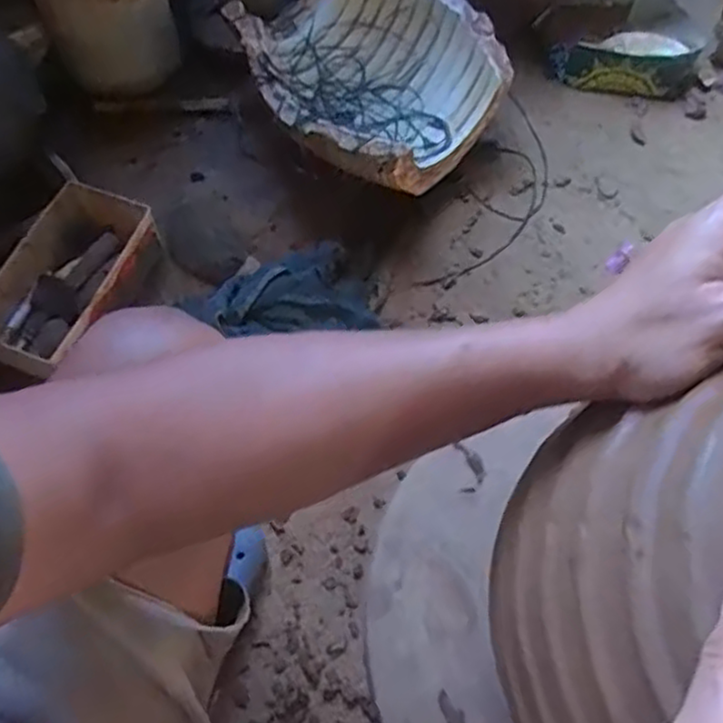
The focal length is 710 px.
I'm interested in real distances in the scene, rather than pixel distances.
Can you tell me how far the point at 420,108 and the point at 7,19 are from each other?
1.849ft

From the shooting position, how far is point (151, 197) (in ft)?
3.253

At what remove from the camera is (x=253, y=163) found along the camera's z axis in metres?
0.999

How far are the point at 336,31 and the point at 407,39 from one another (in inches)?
4.16

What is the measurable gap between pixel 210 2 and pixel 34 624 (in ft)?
3.149

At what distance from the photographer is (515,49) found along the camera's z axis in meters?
1.177

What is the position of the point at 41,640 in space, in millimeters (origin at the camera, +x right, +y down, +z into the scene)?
(-185, 161, 409)

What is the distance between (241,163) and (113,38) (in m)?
0.251

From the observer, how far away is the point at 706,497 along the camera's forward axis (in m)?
0.279

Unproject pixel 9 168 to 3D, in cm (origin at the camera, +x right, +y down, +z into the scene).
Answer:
(-40.9, -22.5, 80.7)

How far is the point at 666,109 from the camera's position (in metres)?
1.108

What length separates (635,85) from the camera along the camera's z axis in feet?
3.602

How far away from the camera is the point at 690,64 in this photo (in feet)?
3.550

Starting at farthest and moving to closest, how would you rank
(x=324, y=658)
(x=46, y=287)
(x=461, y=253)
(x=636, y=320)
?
(x=461, y=253), (x=46, y=287), (x=324, y=658), (x=636, y=320)

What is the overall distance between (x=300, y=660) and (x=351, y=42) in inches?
33.08

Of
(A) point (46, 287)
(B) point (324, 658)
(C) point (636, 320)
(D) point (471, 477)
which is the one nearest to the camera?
(C) point (636, 320)

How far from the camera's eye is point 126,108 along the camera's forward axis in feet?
3.334

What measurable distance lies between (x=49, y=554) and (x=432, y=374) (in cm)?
18.7

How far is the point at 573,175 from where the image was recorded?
41.50 inches

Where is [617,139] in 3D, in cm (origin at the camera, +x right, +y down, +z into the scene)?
(39.2, -34.2, 109.0)

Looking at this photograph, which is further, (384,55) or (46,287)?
(384,55)

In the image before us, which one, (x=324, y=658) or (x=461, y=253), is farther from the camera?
(x=461, y=253)

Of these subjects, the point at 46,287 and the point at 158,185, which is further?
the point at 158,185
